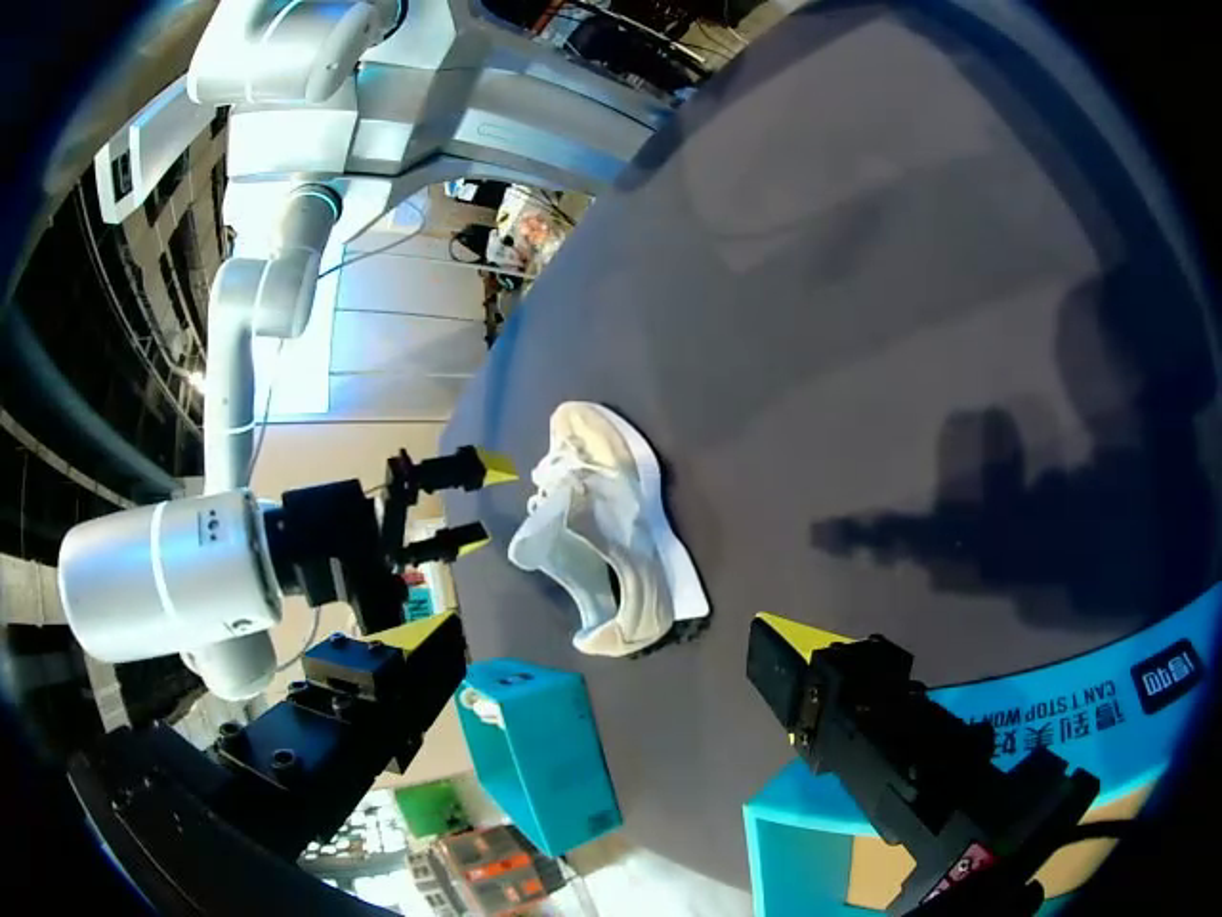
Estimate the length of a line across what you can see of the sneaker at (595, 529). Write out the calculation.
Physical span: about 15.4 cm
Edges: (510, 560), (663, 505)
Apparent span = sqrt((663 - 510)^2 + (560 - 505)^2) = 163 px
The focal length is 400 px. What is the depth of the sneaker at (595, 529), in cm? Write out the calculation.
Depth = focal length * physical span / apparent span = 400 * 15.4 / 163 = 37.8 cm
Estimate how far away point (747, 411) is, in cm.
32.6
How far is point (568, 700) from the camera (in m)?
0.525
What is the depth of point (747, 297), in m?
0.315
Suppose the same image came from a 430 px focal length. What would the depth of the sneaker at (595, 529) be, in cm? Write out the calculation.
Depth = focal length * physical span / apparent span = 430 * 15.4 / 163 = 40.6 cm
